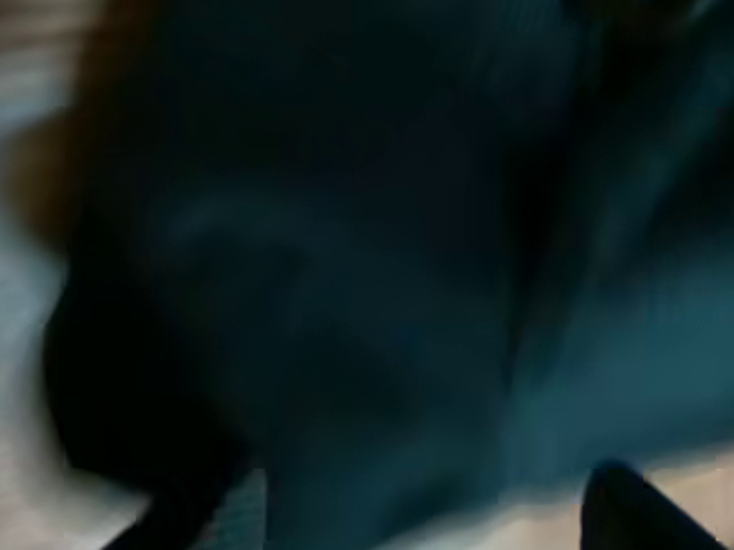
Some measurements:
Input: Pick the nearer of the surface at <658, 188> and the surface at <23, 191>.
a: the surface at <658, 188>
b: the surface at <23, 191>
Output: b: the surface at <23, 191>
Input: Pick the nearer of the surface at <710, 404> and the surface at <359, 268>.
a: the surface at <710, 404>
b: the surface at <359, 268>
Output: b: the surface at <359, 268>
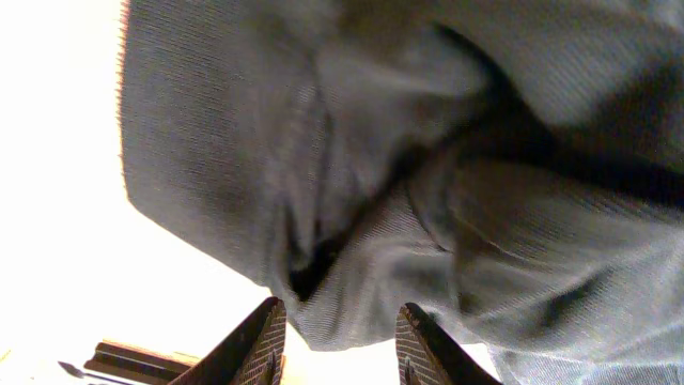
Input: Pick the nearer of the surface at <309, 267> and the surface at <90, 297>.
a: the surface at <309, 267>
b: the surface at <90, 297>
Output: a: the surface at <309, 267>
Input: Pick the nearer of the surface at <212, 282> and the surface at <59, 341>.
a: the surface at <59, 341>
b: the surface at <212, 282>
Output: b: the surface at <212, 282>
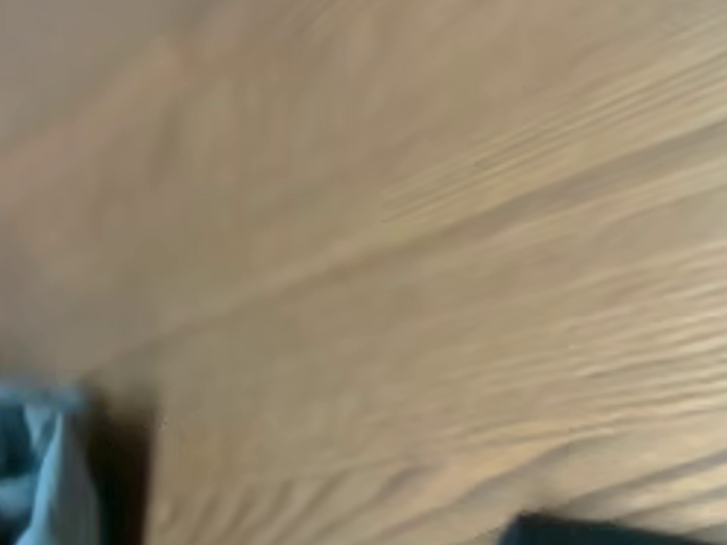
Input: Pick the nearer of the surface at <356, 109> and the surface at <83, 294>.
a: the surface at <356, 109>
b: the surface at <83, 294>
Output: a: the surface at <356, 109>
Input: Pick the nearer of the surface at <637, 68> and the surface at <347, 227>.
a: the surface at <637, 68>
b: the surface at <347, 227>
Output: a: the surface at <637, 68>
